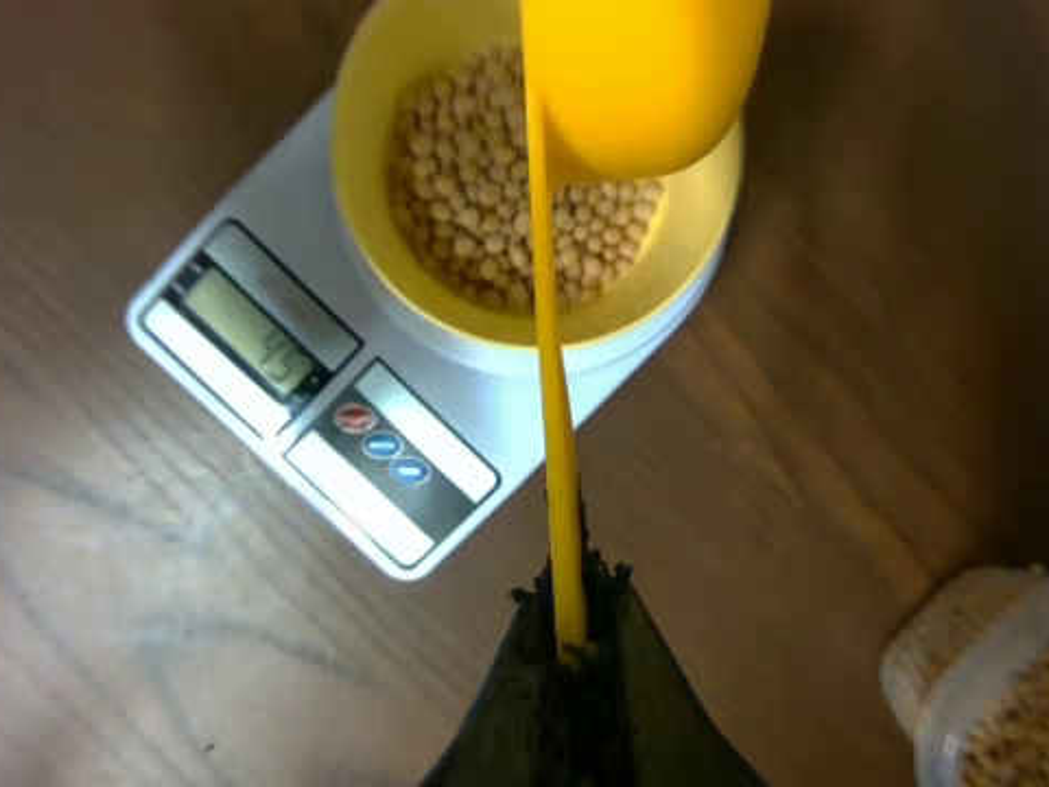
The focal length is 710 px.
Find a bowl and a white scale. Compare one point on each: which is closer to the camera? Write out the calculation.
Bowl: pixel (416, 36), depth ≈ 21.0 cm
White scale: pixel (381, 407), depth ≈ 26.8 cm
Comparison: 21.0 < 26.8
Answer: bowl
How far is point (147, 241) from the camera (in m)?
0.274
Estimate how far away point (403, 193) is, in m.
0.228
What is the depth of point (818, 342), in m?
0.302
